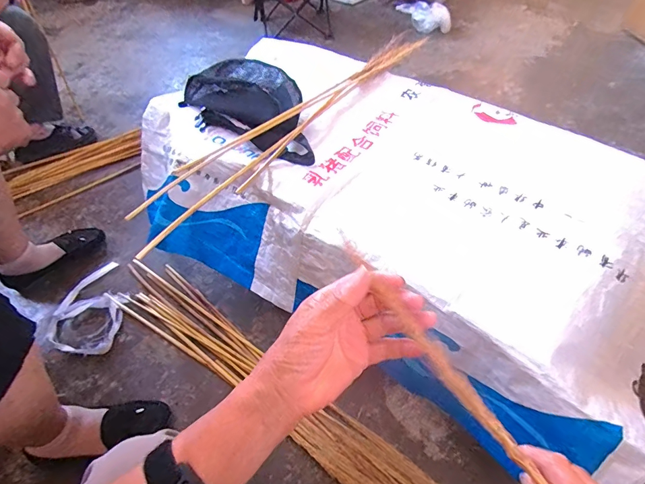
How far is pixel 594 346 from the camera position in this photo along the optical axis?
0.495 metres

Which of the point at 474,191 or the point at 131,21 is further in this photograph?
the point at 131,21

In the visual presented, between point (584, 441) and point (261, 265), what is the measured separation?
54.0cm

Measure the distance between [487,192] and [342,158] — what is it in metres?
0.259

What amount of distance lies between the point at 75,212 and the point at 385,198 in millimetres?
949

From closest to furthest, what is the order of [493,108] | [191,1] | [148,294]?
[493,108] < [148,294] < [191,1]

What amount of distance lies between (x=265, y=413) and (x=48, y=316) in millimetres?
832

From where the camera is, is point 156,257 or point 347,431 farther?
point 156,257

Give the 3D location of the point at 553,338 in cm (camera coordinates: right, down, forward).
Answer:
(28.9, 12.1, 48.1)

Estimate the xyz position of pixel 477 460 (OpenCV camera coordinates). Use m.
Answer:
(0.263, 0.370, 0.650)

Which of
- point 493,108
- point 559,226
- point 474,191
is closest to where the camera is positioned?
point 559,226

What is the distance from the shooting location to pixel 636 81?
123.7cm

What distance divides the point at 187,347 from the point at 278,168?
0.440 metres

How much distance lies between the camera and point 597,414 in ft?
1.466

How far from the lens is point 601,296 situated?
0.512m

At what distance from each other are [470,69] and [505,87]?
5.55 inches

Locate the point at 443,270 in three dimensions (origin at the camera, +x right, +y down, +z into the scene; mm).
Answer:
(174, 41, 549)

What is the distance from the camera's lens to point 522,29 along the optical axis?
1.496 m

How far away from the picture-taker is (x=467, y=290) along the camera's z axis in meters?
0.525

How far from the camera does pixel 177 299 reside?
0.892 metres

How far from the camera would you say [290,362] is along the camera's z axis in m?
0.278

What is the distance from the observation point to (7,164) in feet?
3.874

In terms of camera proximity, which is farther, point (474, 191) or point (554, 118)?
point (554, 118)
